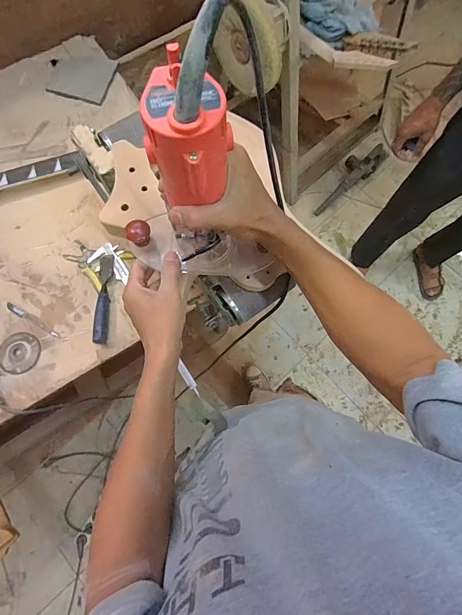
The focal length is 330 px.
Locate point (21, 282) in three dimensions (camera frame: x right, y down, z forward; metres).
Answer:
(-0.482, -0.057, 0.755)

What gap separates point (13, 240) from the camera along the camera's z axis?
0.783 meters

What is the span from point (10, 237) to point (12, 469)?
91.1 centimetres

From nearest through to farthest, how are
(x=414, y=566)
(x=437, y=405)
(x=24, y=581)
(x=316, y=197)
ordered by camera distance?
(x=414, y=566)
(x=437, y=405)
(x=24, y=581)
(x=316, y=197)

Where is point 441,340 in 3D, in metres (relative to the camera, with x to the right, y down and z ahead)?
(0.931, 0.147, 1.455)

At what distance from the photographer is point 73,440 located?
1.307 m

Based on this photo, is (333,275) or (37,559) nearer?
(333,275)

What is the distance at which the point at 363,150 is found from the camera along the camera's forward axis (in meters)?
1.694

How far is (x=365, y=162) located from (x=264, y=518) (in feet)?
5.476

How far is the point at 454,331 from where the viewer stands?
4.725 feet

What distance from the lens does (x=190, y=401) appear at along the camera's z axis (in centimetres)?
136.0

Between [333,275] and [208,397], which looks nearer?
[333,275]

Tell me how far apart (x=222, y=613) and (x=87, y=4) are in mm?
1312

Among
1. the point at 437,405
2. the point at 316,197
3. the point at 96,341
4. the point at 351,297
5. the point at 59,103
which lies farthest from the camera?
the point at 316,197

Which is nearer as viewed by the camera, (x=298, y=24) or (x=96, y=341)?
(x=96, y=341)

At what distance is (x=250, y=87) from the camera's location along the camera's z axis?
1.009 metres

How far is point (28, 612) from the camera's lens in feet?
3.803

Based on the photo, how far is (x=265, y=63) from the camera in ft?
2.915

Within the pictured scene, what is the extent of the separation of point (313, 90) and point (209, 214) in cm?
148.9

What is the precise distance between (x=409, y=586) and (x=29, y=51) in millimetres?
1335

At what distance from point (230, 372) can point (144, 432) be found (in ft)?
3.418

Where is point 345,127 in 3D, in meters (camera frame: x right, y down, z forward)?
(0.548, -0.866, 1.581)

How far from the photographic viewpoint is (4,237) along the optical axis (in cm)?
78.4
